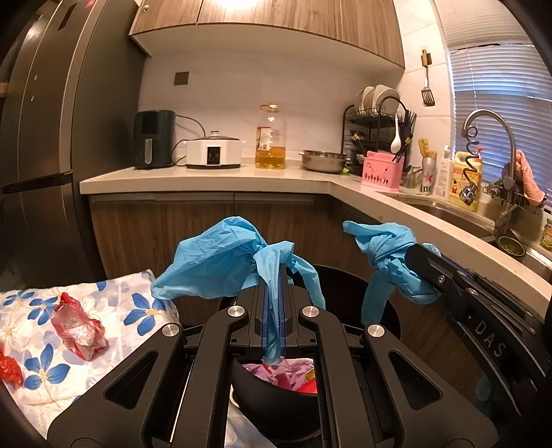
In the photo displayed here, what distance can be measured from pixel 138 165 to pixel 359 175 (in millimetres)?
1192

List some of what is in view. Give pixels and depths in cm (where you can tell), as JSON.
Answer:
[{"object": "black air fryer", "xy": [154, 139], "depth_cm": 83.6}, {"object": "clear plastic oil jug", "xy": [271, 138]}, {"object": "tall dark steel refrigerator", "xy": [52, 145]}, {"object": "black wire dish rack", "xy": [376, 128]}, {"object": "white slow cooker", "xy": [213, 152], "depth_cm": 85.0}, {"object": "pale stone desk", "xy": [214, 176], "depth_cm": 65.5}]

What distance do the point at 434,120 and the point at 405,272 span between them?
3.510 feet

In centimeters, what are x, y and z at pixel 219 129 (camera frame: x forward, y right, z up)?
(110.5, -30.9, 51.7)

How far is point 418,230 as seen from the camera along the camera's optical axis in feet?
1.07

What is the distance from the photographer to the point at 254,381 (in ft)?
0.45

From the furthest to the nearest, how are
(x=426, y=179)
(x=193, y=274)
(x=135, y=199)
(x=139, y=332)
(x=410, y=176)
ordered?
(x=410, y=176), (x=426, y=179), (x=135, y=199), (x=139, y=332), (x=193, y=274)

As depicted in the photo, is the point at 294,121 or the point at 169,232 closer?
the point at 169,232

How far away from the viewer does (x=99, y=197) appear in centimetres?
59.3

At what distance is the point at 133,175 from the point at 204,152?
0.32m

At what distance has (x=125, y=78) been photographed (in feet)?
2.30

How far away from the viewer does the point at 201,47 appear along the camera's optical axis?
33.49 inches

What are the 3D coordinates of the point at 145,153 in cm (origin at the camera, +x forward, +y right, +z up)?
(81.0, -59.4, 30.4)

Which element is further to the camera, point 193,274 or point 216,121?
point 216,121

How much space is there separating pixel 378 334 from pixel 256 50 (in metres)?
1.38

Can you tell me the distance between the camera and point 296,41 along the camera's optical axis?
2.655 ft

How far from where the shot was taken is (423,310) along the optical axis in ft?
1.02

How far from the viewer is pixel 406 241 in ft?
0.42
